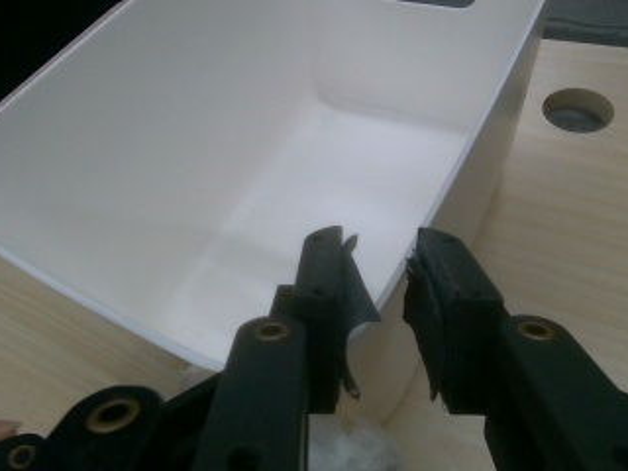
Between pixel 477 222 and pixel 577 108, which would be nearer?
pixel 477 222

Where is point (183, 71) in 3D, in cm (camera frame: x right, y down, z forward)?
(-7.6, -9.7, 25.6)

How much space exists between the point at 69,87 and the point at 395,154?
0.201m

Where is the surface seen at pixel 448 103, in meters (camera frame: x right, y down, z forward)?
(0.095, -0.094, 0.296)

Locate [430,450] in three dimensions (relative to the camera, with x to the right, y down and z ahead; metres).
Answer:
(0.058, 0.107, 0.208)

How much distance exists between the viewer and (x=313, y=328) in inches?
3.00

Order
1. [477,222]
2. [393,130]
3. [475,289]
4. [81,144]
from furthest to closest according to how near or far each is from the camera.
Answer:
1. [393,130]
2. [477,222]
3. [81,144]
4. [475,289]

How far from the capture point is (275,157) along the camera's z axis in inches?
12.77

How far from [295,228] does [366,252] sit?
5.1 centimetres

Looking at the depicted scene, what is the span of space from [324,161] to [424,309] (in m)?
0.239

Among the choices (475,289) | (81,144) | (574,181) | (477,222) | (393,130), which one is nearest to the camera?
(475,289)

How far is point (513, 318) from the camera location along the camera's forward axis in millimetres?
70

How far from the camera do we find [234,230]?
0.297 meters

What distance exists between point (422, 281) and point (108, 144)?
20.0 centimetres

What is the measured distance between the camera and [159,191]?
26.1 cm

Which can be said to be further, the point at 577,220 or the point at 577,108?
the point at 577,108

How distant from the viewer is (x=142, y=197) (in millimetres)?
253

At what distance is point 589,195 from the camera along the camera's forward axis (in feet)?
0.863

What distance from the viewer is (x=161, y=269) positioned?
0.273m

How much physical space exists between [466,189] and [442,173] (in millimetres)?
131

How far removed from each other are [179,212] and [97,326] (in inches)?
3.73

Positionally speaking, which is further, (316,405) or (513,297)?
(513,297)

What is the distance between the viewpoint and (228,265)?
0.930ft
